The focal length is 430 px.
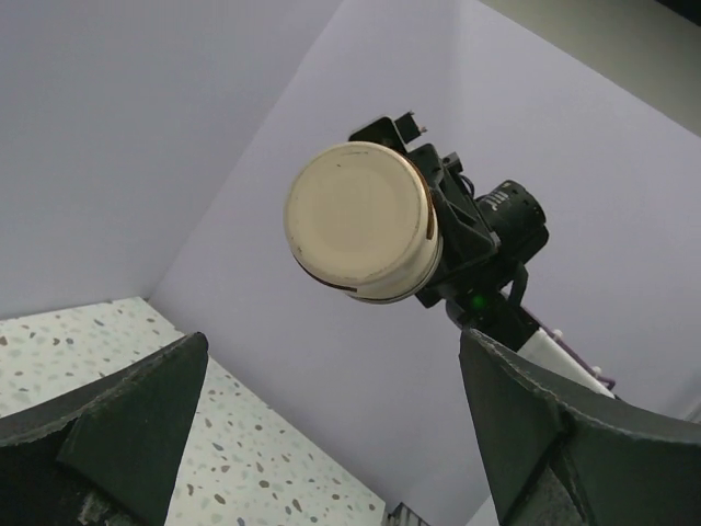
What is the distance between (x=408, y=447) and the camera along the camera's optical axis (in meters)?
0.906

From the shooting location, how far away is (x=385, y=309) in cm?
90.0

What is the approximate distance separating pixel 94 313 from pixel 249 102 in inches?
20.08

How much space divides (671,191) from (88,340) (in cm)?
107.2

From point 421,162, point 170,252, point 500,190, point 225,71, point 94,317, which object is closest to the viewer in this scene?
point 421,162

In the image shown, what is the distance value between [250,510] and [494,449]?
0.656m

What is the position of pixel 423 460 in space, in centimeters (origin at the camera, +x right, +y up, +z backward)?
(13.9, -41.2, -90.1)

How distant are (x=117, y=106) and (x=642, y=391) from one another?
1.007 meters

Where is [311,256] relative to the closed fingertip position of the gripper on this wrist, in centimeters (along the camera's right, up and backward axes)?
(-1.3, 2.9, -4.6)

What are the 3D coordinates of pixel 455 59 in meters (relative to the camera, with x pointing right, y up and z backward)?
(0.191, 0.405, -0.832)

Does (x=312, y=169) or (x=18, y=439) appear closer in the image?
(x=18, y=439)

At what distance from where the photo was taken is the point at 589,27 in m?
2.022

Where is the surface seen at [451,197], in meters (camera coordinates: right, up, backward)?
(0.069, 0.050, -0.311)

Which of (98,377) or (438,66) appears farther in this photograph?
(438,66)

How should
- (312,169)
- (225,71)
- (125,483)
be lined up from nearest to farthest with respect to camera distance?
1. (125,483)
2. (312,169)
3. (225,71)

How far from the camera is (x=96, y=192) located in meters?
0.669

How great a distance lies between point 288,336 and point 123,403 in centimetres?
87.3

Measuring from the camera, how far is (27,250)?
62.3cm

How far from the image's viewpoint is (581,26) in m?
2.030

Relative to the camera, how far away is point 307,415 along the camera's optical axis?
3.112 ft

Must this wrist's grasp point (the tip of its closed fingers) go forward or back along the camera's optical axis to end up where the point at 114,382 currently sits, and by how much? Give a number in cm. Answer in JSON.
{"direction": "back", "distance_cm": 5.0}

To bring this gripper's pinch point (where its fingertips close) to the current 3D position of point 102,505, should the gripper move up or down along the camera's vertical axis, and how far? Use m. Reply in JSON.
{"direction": "down", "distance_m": 0.024}

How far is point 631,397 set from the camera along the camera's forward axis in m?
0.792

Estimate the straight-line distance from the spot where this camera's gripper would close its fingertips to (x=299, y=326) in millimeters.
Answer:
812

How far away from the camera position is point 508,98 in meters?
0.813

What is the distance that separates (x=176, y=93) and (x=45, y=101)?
0.687ft

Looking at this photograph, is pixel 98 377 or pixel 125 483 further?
pixel 98 377
